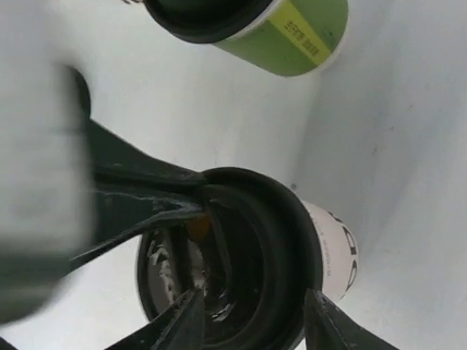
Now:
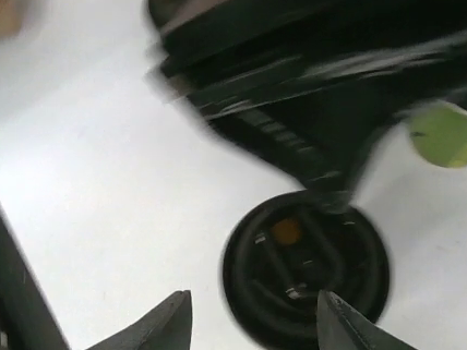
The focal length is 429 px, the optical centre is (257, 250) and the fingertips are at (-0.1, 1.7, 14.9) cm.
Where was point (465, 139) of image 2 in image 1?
[284, 42]
